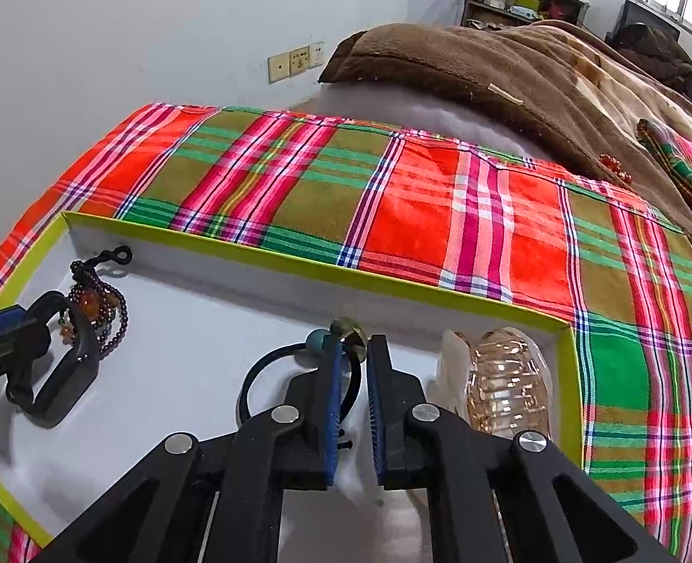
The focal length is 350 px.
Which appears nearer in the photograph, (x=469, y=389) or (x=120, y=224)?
(x=469, y=389)

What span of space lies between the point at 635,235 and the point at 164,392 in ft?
1.06

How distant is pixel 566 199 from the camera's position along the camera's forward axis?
21.3 centimetres

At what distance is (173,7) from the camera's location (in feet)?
1.75

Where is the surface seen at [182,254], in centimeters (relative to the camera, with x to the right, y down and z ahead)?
(-7.8, -1.2, 15.1)

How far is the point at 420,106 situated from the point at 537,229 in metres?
0.19

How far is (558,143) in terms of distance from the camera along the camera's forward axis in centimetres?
27.6

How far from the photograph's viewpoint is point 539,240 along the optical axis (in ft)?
0.61

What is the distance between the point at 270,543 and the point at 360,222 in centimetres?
15.8

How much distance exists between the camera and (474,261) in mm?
172

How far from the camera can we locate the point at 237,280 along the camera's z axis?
0.498ft

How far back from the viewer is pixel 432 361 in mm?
144

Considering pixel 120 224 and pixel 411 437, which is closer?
pixel 411 437

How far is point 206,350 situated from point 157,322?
3.2cm

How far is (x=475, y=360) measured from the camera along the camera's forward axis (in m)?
0.10

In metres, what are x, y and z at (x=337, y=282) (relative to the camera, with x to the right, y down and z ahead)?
(-0.003, 0.001, 0.138)

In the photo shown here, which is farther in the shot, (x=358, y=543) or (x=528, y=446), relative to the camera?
(x=358, y=543)
